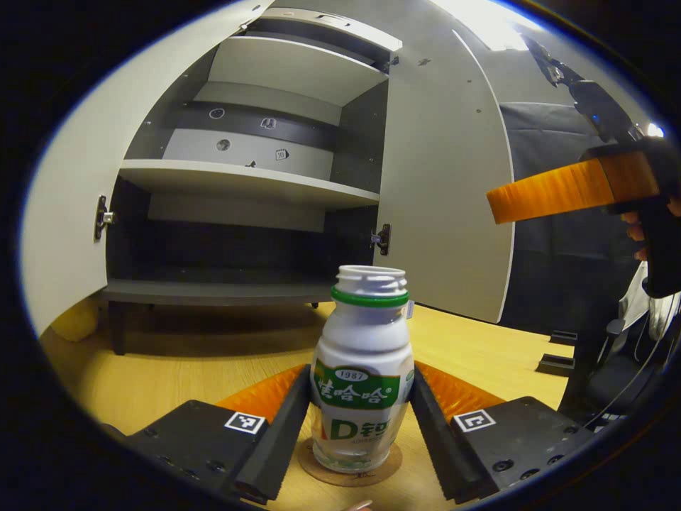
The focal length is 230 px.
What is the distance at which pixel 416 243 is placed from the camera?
1.143 ft

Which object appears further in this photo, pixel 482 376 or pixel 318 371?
pixel 482 376

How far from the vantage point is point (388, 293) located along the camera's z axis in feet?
0.329

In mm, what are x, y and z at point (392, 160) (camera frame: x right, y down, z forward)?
(98, -210, 398)

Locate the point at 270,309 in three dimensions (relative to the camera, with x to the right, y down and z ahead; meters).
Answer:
(-0.189, 0.162, 0.574)

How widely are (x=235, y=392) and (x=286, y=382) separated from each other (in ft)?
0.656

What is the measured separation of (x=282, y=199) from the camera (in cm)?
47.8

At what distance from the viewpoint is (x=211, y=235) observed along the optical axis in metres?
0.505

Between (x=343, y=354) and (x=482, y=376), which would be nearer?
(x=343, y=354)

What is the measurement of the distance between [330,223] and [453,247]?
36.0 centimetres

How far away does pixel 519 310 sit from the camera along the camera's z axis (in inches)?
30.16

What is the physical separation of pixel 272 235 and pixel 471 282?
1.574 ft

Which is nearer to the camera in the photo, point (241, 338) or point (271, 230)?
point (241, 338)

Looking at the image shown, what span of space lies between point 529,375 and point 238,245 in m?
0.723

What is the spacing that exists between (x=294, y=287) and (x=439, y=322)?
1.361 feet

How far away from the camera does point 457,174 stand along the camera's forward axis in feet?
0.937

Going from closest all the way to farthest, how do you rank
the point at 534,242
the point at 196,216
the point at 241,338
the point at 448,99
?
the point at 448,99 < the point at 241,338 < the point at 196,216 < the point at 534,242

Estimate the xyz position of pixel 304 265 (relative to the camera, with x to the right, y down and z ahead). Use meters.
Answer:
(-0.100, 0.032, 0.627)

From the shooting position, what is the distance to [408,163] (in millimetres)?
364

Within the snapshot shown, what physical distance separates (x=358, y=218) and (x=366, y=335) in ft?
1.352

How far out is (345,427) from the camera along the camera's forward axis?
0.309 feet

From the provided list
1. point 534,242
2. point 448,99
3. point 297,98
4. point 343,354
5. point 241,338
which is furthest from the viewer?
point 534,242

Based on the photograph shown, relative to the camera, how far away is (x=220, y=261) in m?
0.525
